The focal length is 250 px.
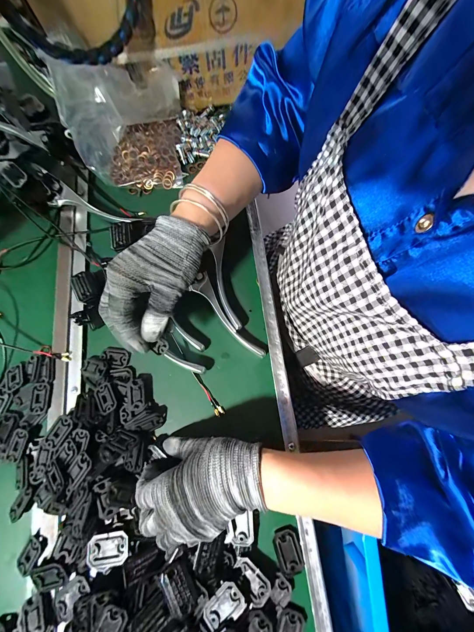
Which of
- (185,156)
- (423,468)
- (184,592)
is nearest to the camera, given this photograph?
(423,468)

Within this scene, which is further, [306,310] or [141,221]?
[141,221]

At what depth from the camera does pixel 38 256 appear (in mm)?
381

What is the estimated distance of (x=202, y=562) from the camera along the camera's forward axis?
0.860 ft

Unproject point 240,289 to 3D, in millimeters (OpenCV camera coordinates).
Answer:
(5, -37, 360)

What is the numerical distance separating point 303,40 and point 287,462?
374 mm

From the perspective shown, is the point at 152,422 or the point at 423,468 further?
the point at 152,422

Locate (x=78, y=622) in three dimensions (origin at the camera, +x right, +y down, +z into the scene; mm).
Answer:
(-153, 297, 244)

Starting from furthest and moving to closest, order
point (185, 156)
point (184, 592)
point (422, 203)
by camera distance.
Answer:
point (185, 156), point (184, 592), point (422, 203)

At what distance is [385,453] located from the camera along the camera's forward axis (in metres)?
0.245

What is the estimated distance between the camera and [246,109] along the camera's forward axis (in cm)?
27.5

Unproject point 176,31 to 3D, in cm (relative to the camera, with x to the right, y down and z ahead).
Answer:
(-8.4, -39.5, 35.0)

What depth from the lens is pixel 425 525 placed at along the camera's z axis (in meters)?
0.201

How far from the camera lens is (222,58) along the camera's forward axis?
1.239 ft

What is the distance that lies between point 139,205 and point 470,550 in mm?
540

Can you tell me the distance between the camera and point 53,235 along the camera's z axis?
1.260ft

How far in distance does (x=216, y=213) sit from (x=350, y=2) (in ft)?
0.538

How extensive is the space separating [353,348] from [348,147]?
165 mm

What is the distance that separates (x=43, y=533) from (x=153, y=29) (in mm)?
644

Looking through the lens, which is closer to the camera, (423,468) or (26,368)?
(423,468)

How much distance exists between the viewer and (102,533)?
0.888 feet

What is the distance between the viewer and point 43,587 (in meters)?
0.266

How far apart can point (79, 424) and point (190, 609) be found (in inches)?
8.56
